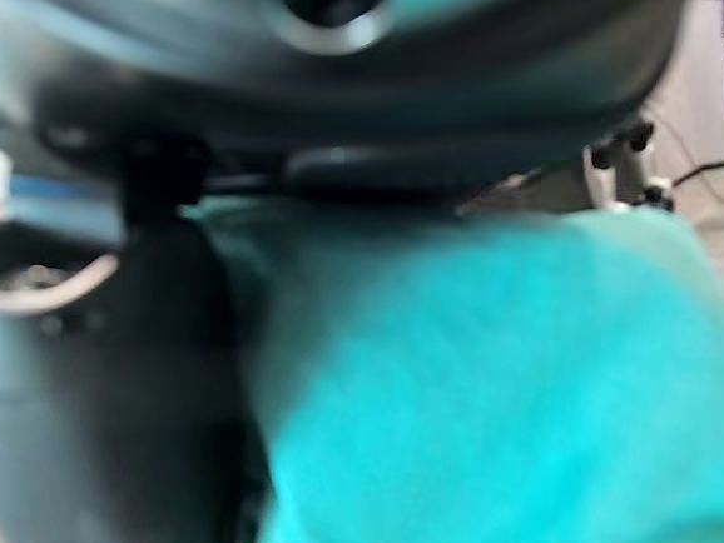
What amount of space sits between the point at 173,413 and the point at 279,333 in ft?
0.08

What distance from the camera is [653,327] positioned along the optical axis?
9.5 cm

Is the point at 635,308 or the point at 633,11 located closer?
the point at 633,11

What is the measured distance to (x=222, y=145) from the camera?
7.0 cm

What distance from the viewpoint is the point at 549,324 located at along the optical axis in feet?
0.27

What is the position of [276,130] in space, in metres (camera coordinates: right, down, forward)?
(-0.015, -0.024, 0.065)

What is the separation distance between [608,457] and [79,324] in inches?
3.68

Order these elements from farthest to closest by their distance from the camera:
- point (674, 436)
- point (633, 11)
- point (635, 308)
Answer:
point (635, 308) → point (674, 436) → point (633, 11)

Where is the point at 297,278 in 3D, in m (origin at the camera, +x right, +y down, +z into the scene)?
(-0.014, 0.002, 0.078)

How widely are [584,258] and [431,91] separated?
0.06 m

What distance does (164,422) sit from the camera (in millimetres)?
65

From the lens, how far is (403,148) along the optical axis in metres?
0.06

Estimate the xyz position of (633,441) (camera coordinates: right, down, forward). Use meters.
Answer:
(0.053, 0.033, 0.071)

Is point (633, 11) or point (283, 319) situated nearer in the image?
point (633, 11)

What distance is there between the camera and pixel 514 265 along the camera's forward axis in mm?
83

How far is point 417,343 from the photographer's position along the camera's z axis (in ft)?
0.25

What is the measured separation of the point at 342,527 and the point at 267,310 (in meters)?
0.05

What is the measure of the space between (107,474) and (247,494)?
1.19 inches

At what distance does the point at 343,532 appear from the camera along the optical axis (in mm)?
74

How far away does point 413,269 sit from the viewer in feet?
0.26

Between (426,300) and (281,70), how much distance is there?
0.05m

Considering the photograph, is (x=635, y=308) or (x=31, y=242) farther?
(x=635, y=308)

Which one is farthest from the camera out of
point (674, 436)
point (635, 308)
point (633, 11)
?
point (635, 308)
